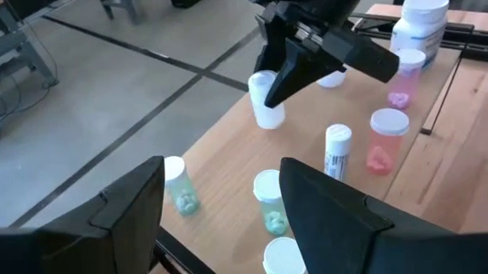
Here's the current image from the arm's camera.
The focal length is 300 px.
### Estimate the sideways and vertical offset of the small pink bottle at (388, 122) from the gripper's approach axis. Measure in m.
Right: 0.140 m, down: 0.027 m.

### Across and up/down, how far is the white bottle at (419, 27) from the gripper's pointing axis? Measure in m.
Right: 0.222 m, up: 0.042 m.

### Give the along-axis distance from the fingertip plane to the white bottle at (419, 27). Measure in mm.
About 232 mm.

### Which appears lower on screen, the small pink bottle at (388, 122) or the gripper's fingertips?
The gripper's fingertips.

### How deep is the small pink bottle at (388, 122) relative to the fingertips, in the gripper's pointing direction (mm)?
About 125 mm.

